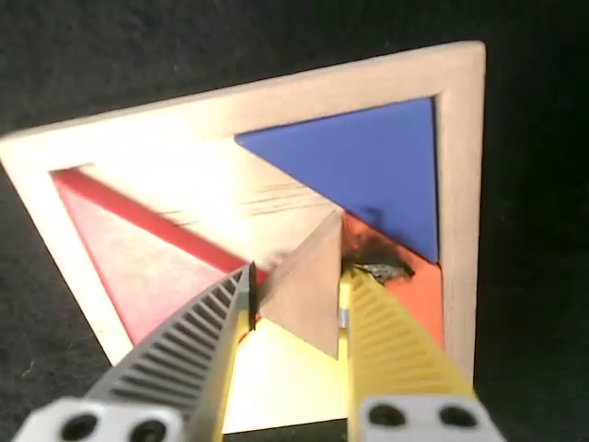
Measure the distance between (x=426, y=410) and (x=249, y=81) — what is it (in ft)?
0.257

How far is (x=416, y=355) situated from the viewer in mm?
89

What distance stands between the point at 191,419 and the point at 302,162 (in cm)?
6.3

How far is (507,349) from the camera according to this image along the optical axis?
143 millimetres

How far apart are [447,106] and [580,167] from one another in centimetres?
4.2

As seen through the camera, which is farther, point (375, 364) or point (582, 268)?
point (582, 268)

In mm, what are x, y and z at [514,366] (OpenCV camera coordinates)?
(80, 52, 147)

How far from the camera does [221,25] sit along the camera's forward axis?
0.094m

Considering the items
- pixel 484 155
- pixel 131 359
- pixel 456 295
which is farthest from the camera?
pixel 456 295

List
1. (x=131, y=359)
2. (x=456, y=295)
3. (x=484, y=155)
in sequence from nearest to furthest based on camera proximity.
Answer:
(x=131, y=359), (x=484, y=155), (x=456, y=295)

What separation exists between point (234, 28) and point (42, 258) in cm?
8.8

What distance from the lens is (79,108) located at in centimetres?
10.4

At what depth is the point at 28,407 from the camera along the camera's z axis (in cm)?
16.0

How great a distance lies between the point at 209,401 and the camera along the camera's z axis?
82 mm

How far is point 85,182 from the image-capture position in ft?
0.372

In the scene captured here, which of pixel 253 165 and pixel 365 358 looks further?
pixel 253 165

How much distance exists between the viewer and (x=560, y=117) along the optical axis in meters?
0.103

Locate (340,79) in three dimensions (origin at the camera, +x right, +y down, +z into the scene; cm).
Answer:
(1.3, -3.1, 9.6)

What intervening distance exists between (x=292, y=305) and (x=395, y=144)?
4.9 cm

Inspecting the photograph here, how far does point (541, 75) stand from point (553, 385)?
0.114m

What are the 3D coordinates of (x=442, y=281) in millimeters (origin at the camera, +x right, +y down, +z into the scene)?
(47, 20, 126)

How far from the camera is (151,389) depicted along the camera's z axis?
80 millimetres

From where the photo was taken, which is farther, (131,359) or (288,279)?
(288,279)
